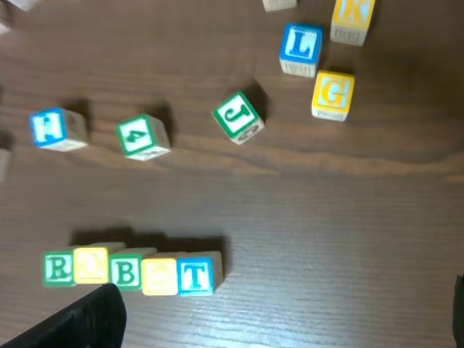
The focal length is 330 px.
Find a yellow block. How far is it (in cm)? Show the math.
Position in the image: (335, 83)
Edge pixels: (330, 110), (336, 73)
Span in pixels = sqrt((336 - 330)**2 + (110 - 73)**2) = 37 px
Real span ~ 3.0 cm
Depth = focal length * real span / span in pixels = 330 * 3.0 / 37 = 26.8 cm
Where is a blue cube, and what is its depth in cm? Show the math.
Position in the image: (303, 36)
Edge pixels: (282, 46), (319, 53)
Span in pixels = sqrt((319 - 282)**2 + (53 - 46)**2) = 38 px
Real span ~ 3.1 cm
Depth = focal length * real span / span in pixels = 330 * 3.1 / 38 = 26.9 cm
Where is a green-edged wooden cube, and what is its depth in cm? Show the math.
Position in the image: (237, 117)
Edge pixels: (225, 101), (251, 137)
Span in pixels = sqrt((251 - 225)**2 + (137 - 101)**2) = 44 px
Real span ~ 3.7 cm
Depth = focal length * real span / span in pixels = 330 * 3.7 / 44 = 27.8 cm
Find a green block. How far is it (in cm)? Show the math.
Position in the image: (57, 277)
Edge pixels: (58, 251), (58, 287)
Span in pixels = 287 - 251 = 36 px
Real span ~ 3.1 cm
Depth = focal length * real span / span in pixels = 330 * 3.1 / 36 = 28.4 cm
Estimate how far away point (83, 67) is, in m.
0.318
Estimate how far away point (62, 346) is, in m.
0.070
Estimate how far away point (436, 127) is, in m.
0.286
